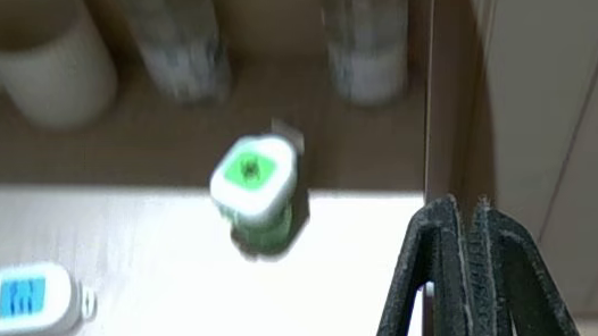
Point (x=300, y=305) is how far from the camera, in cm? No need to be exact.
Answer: 55 cm
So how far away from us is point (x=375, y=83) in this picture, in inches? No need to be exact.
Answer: 24 in
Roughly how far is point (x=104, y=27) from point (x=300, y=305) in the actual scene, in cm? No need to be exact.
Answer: 31 cm
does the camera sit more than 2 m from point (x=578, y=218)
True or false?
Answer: false
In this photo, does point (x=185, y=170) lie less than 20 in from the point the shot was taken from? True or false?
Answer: false
